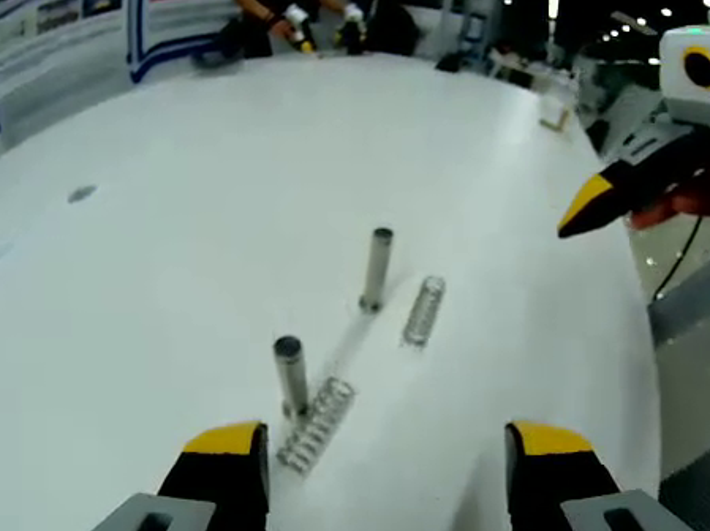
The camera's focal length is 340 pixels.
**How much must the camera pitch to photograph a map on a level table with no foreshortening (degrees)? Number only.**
48

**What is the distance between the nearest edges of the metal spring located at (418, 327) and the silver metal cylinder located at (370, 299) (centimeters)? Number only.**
1.9

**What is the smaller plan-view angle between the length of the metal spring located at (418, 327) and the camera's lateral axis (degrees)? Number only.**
66

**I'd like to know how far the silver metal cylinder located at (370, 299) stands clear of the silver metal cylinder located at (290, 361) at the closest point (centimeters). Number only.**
7.4

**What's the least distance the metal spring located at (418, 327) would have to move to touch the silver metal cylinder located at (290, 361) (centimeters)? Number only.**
7.2

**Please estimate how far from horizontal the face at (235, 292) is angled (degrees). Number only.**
0

